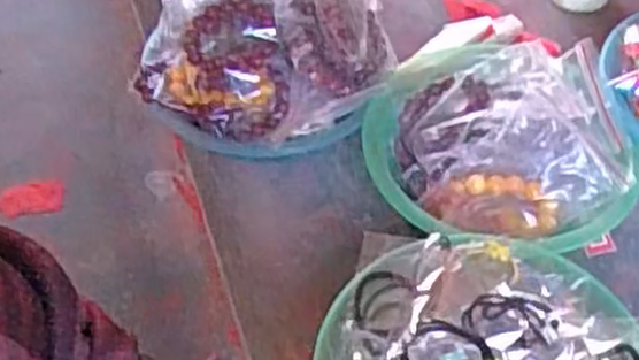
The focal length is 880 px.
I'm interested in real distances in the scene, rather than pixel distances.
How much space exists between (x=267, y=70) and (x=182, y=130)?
99 mm

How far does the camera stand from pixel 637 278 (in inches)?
30.47

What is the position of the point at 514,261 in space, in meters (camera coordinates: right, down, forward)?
(0.148, 0.062, 0.680)

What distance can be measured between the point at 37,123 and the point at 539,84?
0.74 m

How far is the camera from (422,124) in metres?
0.80

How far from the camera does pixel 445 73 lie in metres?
0.84

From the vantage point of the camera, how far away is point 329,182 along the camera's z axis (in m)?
0.82

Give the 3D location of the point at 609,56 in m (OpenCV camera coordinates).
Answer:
(0.269, -0.115, 0.824)

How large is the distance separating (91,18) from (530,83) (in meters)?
0.78

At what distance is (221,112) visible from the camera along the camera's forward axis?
81.1 cm

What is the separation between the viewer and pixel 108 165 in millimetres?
1150

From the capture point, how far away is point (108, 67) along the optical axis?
1226mm

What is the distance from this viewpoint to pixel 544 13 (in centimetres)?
106.7

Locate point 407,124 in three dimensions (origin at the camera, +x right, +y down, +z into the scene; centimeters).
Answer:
(8.0, -5.1, 80.4)

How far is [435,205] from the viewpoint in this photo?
766mm

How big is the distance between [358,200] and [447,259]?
0.15 metres

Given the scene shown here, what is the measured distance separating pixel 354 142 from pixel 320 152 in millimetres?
33
